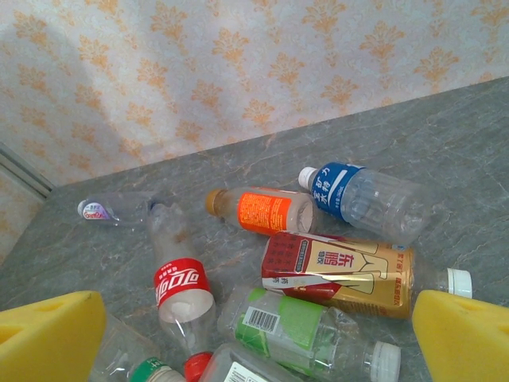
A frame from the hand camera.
[request] How much more must the gripper move forward for its fingers to be level with the green-labelled bottle at (286, 323)?
[reply] 4.9 in
[request] How much more must the gripper move forward for its fingers to be level with the red-labelled cola bottle at (181, 283)?
[reply] 7.5 in
[request] How much more must the gripper move forward for its fingers to be level with the blue-labelled bottle at (350, 196)?
[reply] 9.0 in
[request] How much more must the gripper move forward for its fingers to be level with the red-and-gold bottle at (343, 266)?
[reply] 6.0 in
[request] How much more must the gripper move forward for its fingers to be level with the orange-labelled bottle at (266, 211)?
[reply] 9.7 in
[request] how far left or right do the fingers have to go to be in line with the blue-labelled bottle at (350, 196)
[reply] right by 3.9 in
